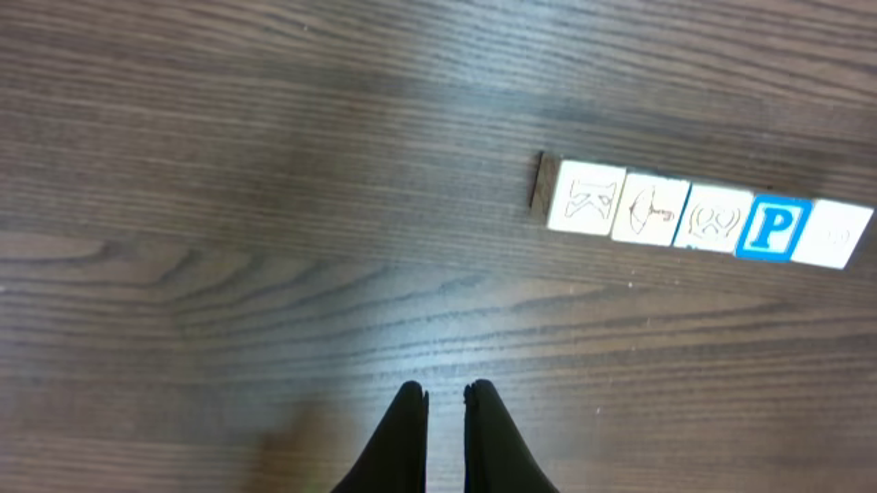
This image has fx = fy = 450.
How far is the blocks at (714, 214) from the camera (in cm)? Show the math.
Physical span ≈ 2.9 cm
Opposite edges: (703, 250), (724, 187)
Span in pixels = √((724 − 703)² + (250 − 187)²) = 66 px
Distance from the camera = focal length × physical span / span in pixels = 450 × 2.9 / 66 = 19.8 cm
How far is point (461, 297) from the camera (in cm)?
23.4
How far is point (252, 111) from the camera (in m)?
0.196
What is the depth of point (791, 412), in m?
0.278
